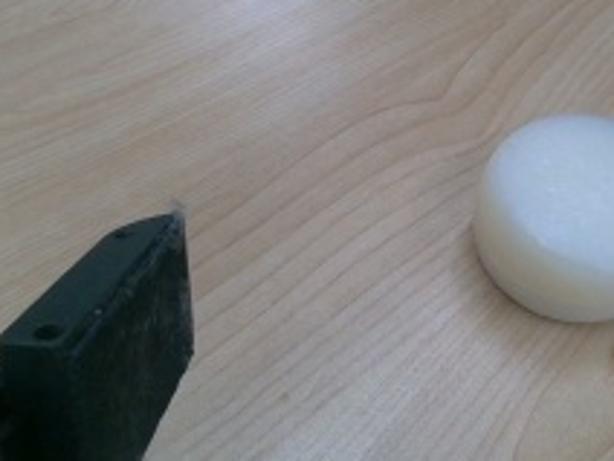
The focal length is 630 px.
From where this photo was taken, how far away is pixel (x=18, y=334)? ~69 mm.
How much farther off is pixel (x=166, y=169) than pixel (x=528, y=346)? ~49 mm.
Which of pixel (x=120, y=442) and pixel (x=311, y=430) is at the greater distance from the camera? Pixel (x=311, y=430).
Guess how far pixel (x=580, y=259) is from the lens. ~173 mm.
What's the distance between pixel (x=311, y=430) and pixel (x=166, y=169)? ~114 mm.
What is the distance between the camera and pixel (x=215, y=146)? ~249 mm.
